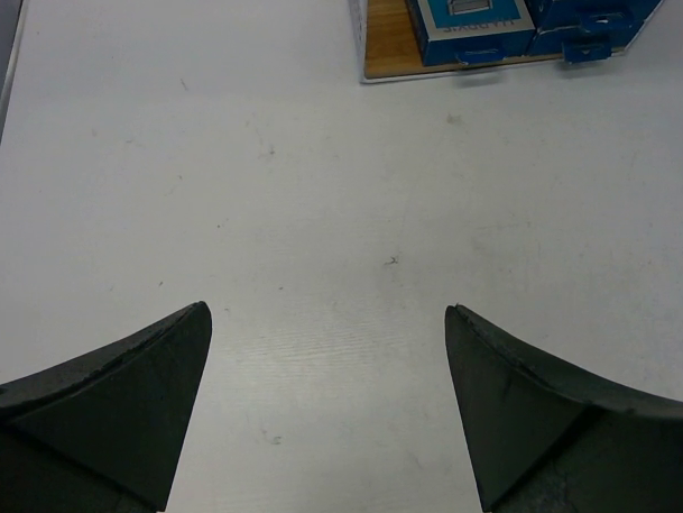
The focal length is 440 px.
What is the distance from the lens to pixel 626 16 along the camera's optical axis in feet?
1.38

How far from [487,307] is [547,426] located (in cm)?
33.7

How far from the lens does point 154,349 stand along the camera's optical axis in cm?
10.5

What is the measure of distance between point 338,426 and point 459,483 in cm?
10.7

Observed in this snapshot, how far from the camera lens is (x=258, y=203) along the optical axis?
436mm

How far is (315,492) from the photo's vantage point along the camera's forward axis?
1.151 feet

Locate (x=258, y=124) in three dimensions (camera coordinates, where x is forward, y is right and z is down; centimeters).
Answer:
(46.6, -8.8, -13.9)

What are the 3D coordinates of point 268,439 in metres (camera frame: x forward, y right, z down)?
(0.365, -0.061, 0.152)

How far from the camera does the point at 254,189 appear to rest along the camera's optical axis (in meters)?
0.44

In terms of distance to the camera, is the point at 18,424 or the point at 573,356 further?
the point at 573,356

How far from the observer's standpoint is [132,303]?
1.329 feet

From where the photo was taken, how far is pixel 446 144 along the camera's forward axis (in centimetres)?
45.4

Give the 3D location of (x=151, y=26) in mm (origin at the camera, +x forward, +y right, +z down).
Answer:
(512, -221, -268)

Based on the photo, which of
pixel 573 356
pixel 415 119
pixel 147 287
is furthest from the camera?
pixel 415 119

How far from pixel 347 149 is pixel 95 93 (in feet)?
0.94

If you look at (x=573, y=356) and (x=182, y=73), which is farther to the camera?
(x=182, y=73)

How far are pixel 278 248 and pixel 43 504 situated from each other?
35.4 centimetres

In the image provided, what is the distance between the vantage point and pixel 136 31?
510 mm

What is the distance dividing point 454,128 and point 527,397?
418 mm

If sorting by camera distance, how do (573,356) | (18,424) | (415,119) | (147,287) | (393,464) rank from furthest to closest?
(415,119) → (147,287) → (573,356) → (393,464) → (18,424)

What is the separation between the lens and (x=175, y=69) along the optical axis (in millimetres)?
492

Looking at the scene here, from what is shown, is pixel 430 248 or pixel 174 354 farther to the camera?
pixel 430 248

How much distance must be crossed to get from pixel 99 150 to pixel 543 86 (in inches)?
18.83
